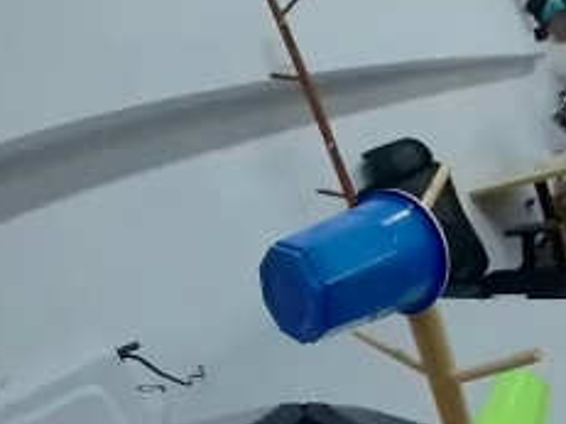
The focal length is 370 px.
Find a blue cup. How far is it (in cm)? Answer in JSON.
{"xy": [378, 261], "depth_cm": 16.2}
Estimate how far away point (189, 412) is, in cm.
73.1
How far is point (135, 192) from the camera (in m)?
1.039
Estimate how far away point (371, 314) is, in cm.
16.5
